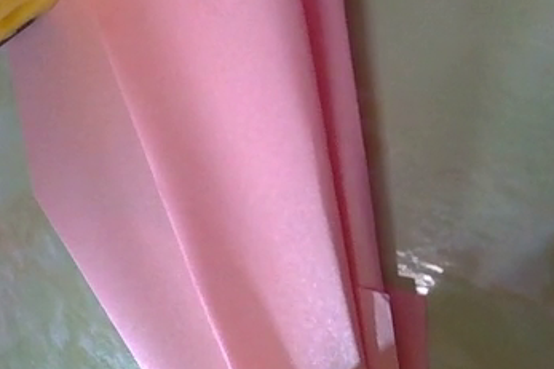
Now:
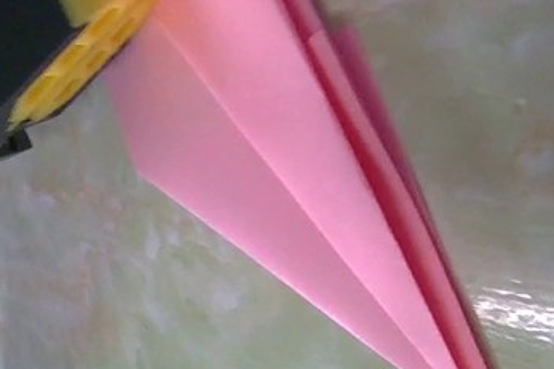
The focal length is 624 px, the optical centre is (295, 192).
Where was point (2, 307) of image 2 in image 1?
out of view
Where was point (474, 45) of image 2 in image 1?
out of view
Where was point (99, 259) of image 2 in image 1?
out of view
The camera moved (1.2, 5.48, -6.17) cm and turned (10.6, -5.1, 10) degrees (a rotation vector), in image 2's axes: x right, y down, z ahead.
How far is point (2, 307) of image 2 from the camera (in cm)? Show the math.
Match in image 1: out of view, so can't triangulate
Depth ~ 35.9 cm
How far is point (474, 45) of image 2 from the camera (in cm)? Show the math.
Match in image 1: out of view, so can't triangulate
Depth ~ 11.3 cm
